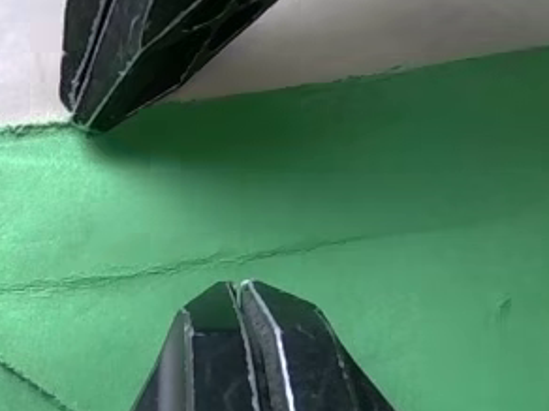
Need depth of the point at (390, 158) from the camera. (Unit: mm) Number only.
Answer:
124
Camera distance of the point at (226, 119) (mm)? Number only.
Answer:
126
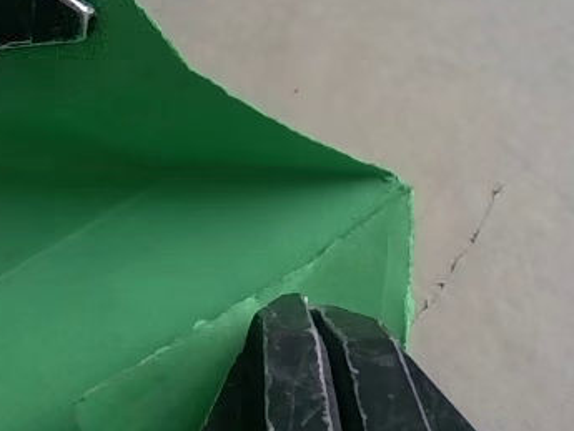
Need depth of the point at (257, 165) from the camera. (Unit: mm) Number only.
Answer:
124
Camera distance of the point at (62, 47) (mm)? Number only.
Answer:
108
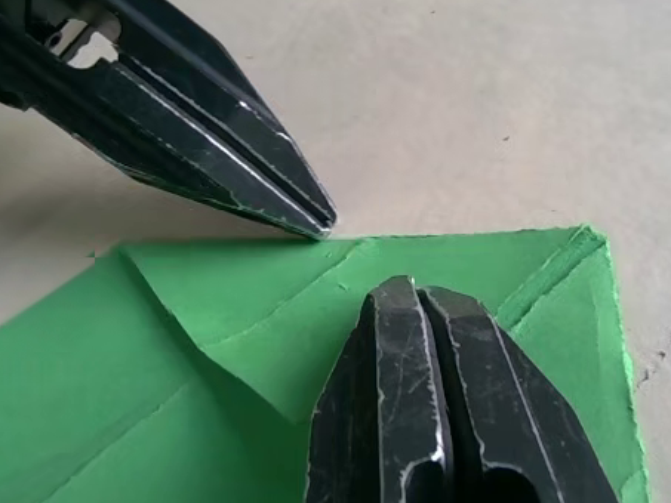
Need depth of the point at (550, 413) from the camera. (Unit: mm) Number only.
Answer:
65
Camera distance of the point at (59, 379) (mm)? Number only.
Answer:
121
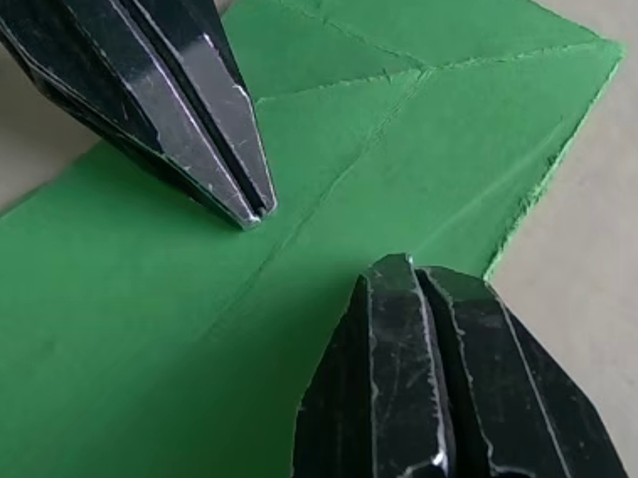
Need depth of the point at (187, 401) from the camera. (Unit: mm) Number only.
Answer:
98
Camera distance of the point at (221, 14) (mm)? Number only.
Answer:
141
